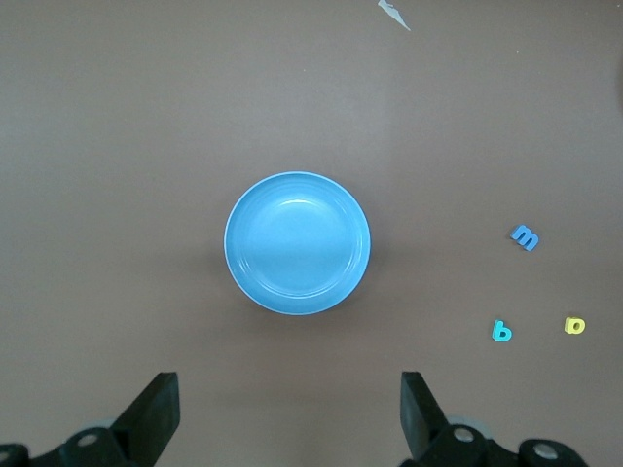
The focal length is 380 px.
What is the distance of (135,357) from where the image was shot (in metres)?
0.558

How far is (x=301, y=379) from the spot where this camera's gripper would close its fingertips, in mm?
431

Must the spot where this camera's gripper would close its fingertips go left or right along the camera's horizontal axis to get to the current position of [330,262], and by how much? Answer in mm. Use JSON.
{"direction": "right", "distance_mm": 33}

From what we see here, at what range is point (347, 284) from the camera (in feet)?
1.716

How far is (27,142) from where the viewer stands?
50.8 cm

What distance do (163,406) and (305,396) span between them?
0.474 metres

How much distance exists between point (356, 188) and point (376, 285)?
143 mm

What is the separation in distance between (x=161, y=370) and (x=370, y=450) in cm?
34.6

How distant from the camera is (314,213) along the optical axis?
1.718 ft

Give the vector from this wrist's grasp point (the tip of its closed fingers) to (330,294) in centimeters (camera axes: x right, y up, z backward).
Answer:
(3.3, -1.7, -36.4)

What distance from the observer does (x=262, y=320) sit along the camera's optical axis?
552 millimetres

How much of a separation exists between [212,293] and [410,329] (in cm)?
29.4

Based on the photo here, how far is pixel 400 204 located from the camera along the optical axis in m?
0.529

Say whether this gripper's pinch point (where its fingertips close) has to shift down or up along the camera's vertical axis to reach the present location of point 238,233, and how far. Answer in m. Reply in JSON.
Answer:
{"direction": "up", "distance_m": 0.069}

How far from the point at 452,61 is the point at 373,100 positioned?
0.382 ft

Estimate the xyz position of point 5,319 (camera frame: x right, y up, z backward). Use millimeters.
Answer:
(-452, -120, -546)

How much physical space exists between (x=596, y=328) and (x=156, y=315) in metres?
0.655

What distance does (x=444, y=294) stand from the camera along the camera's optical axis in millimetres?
550

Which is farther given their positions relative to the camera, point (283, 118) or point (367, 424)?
point (367, 424)

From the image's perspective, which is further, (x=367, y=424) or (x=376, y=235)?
(x=367, y=424)

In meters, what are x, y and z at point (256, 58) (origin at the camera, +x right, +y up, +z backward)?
(-0.077, 0.237, -0.496)

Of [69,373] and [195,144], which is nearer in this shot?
[195,144]

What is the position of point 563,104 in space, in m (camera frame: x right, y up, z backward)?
(0.340, 0.182, -0.511)

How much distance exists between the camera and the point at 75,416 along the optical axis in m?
0.571

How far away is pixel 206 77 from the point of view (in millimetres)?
499
